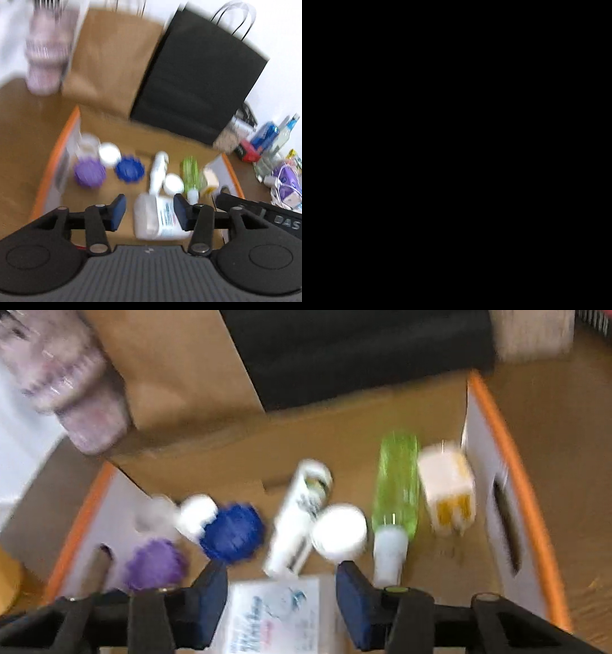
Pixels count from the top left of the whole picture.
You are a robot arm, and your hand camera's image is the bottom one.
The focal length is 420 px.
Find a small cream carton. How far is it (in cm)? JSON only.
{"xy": [446, 495], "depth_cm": 25.3}
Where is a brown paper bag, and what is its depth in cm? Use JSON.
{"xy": [151, 314], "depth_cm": 44.9}
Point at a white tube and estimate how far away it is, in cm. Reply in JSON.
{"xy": [300, 515], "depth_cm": 30.9}
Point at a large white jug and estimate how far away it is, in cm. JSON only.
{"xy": [280, 628], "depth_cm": 22.5}
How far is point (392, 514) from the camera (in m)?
0.276
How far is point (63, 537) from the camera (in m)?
0.456
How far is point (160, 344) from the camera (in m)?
0.473
